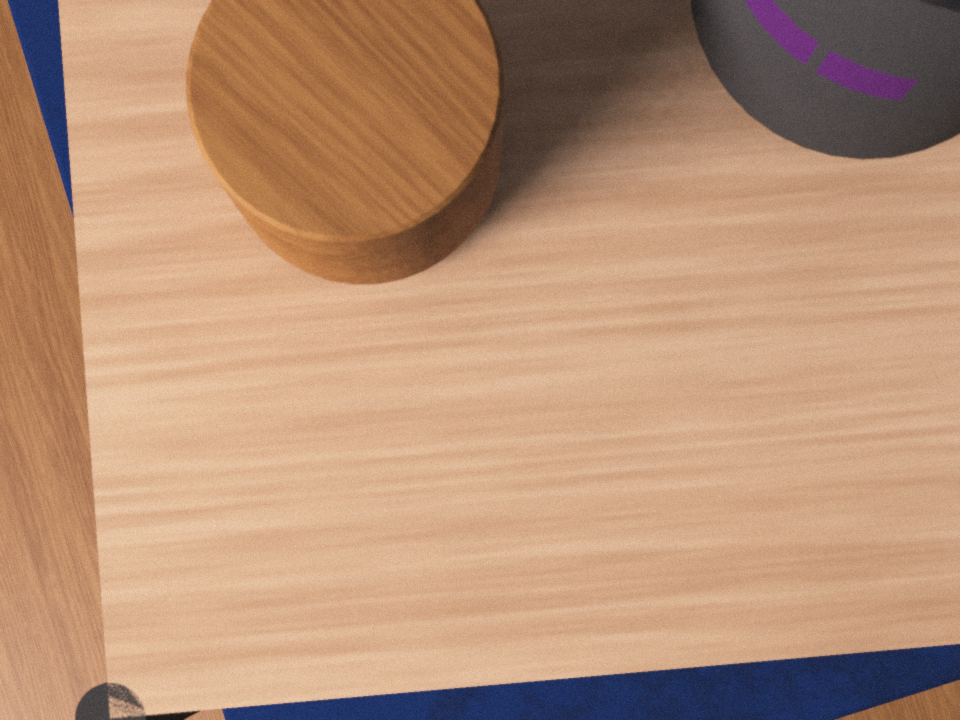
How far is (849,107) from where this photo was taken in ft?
1.264

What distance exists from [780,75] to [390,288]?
3.40 inches

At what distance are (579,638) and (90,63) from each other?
5.59 inches

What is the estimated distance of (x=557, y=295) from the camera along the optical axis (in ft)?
1.406

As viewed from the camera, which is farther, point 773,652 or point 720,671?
point 720,671

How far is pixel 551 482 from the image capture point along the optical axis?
1.396 feet

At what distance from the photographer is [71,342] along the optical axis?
1.644m

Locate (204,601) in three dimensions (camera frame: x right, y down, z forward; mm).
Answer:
(-51, 45, 424)

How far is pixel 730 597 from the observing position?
1.389 ft

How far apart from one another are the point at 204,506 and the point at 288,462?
0.058 feet

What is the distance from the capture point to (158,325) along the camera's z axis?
428 mm

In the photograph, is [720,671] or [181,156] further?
[720,671]

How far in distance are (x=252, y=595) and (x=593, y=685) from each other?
1.497 ft

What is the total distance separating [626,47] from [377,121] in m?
0.078

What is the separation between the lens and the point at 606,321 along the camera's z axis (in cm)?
42.8

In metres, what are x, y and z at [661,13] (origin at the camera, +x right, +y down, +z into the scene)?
(0.034, -0.066, 0.433)

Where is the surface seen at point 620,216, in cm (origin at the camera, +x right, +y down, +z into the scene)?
(2.6, -2.7, 43.0)

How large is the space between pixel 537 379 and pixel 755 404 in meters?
0.041

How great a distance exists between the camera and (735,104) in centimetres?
43.2

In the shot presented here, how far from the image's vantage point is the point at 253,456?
426 mm
